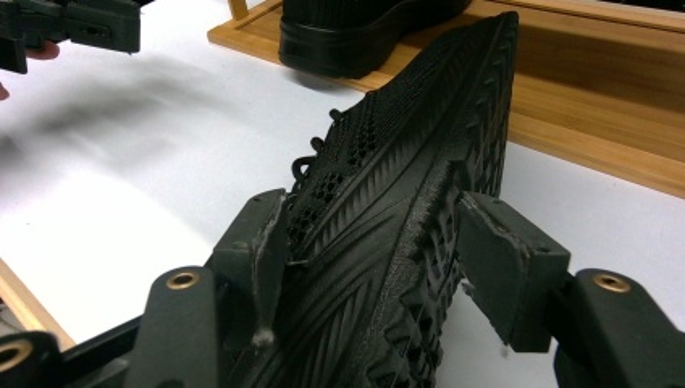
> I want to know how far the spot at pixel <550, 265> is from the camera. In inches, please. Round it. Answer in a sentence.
The depth of the spot at pixel <550, 265> is 3 inches.
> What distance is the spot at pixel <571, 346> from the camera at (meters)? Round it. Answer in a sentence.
The distance from the camera to the spot at pixel <571, 346> is 0.06 meters.
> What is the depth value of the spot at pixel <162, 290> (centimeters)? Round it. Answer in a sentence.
The spot at pixel <162, 290> is at a depth of 6 centimeters.
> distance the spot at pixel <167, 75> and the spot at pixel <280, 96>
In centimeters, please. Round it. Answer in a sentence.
The straight-line distance between the spot at pixel <167, 75> and the spot at pixel <280, 96> is 12 centimeters.
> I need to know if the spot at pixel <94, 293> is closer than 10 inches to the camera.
Yep
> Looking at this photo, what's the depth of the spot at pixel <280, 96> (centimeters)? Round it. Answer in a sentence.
The depth of the spot at pixel <280, 96> is 30 centimeters.
